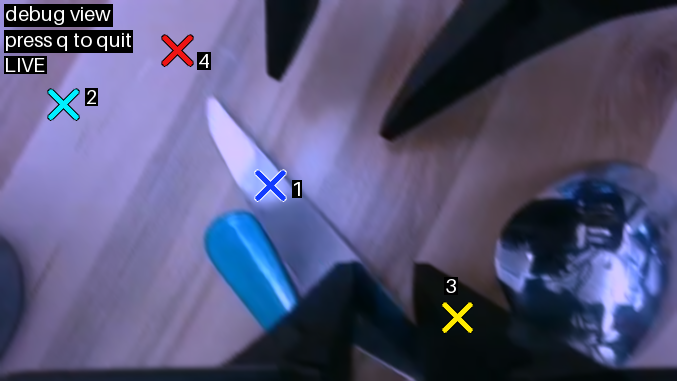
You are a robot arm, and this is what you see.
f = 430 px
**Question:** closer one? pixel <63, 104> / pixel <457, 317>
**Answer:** Pixel <457, 317>.

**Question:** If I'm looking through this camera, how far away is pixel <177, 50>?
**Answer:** About 13.6 centimeters.

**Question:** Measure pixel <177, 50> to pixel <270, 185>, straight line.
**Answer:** About 5.4 centimeters.

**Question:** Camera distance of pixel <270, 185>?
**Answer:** About 12.3 centimeters.

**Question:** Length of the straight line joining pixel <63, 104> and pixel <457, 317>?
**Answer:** About 13.9 centimeters.

